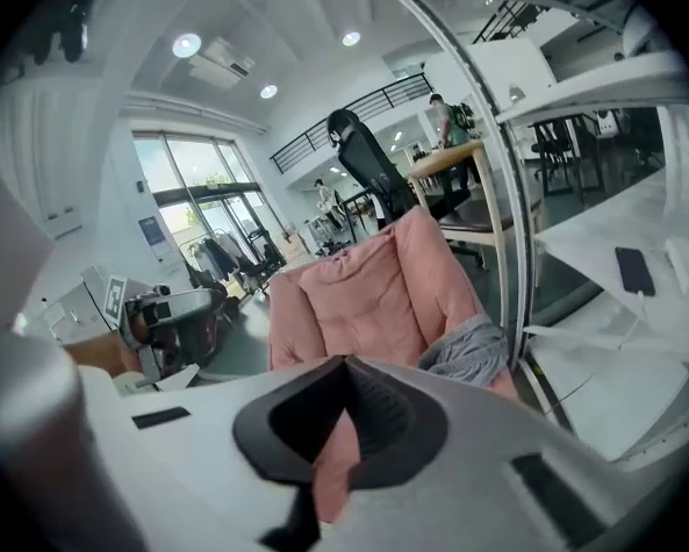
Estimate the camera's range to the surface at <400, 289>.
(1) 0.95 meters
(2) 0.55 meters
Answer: 2
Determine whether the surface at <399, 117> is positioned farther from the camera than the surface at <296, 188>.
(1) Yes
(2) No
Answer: 2
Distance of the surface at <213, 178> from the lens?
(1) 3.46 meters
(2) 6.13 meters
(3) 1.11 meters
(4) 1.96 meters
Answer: 1
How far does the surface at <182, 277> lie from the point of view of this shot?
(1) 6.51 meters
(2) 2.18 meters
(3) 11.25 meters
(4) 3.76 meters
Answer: 2
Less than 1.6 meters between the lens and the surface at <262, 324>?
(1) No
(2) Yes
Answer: 1
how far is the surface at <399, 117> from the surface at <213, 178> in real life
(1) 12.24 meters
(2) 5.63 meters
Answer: 2
